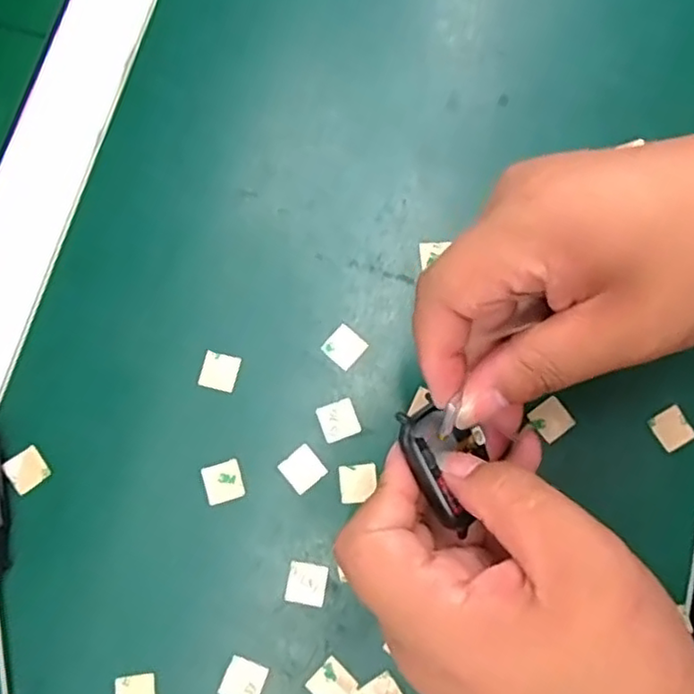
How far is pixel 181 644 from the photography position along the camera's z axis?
0.27 meters

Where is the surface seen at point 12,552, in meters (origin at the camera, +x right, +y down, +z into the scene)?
(-0.138, 0.084, 0.273)

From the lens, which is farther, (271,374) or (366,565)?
(271,374)

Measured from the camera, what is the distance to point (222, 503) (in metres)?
0.28

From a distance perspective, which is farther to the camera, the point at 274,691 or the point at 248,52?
the point at 248,52

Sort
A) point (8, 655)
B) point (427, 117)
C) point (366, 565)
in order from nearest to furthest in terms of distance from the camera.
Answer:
point (366, 565) → point (8, 655) → point (427, 117)

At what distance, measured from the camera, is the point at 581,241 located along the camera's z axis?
0.641 feet

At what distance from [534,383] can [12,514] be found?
0.22 metres

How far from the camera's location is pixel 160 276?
0.30 m

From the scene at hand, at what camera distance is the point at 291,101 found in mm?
320

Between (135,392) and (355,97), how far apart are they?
0.17 metres

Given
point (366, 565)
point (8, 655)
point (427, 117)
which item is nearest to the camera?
point (366, 565)

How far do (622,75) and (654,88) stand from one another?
0.054ft

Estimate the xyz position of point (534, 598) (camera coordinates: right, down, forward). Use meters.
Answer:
(0.057, 0.076, 0.201)

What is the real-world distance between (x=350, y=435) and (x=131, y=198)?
0.479ft

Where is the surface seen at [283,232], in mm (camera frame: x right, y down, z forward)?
(-29, -52, 305)

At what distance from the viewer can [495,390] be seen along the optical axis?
22.7cm

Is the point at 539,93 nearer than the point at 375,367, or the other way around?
the point at 375,367

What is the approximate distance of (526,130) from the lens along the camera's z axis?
320 millimetres

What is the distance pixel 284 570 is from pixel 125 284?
141 millimetres

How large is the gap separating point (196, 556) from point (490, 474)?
128 millimetres

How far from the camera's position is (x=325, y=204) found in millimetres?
309

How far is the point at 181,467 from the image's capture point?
28.1 cm
